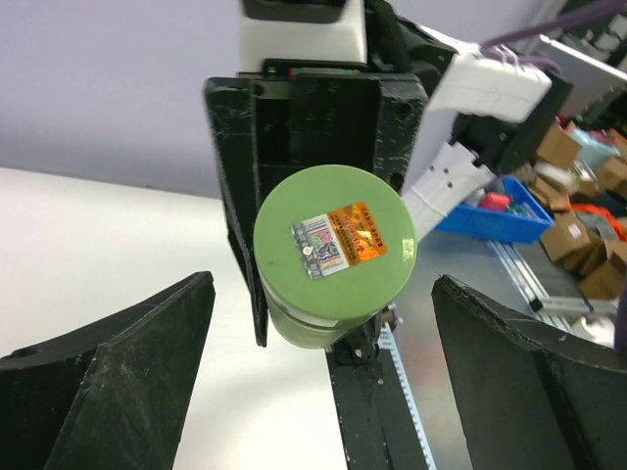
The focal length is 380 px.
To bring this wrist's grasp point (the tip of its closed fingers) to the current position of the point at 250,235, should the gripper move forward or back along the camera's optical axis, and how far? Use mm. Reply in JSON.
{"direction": "forward", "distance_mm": 33}

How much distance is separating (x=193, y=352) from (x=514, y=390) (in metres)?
0.096

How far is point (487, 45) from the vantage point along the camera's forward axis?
14.59 inches

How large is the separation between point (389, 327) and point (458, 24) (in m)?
0.540

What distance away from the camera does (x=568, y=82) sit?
403 millimetres

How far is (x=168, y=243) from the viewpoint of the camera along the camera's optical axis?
0.644 metres

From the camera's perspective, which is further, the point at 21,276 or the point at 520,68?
the point at 21,276

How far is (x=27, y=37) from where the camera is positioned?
57.4cm

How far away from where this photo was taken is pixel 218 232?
2.292ft

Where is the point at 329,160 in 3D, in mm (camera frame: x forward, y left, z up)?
(201, -6, 40)

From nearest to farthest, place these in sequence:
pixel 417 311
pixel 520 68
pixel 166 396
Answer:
pixel 166 396
pixel 520 68
pixel 417 311

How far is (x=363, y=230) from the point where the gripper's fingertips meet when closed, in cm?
4.1

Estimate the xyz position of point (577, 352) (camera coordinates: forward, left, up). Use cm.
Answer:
(7.6, -5.2, -2.3)

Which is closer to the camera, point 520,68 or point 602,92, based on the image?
point 520,68

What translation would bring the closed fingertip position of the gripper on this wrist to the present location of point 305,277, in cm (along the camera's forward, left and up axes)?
(-3.9, 0.5, 0.7)

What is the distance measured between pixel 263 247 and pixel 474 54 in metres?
0.324

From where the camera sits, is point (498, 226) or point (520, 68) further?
point (498, 226)

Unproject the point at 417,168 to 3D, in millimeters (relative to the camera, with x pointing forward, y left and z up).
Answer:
(870, -226, 152)

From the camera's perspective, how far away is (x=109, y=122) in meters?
0.686

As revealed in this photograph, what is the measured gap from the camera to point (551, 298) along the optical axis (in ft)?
2.786

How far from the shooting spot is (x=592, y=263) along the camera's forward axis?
243.3cm

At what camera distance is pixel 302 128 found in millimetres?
187

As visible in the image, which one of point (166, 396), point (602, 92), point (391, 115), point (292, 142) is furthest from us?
point (602, 92)

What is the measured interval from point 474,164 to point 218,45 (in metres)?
0.450

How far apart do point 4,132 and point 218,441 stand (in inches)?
25.26

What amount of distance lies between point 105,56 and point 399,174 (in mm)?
627

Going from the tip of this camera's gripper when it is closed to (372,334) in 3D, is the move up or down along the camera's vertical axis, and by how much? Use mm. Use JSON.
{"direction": "down", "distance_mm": 30}
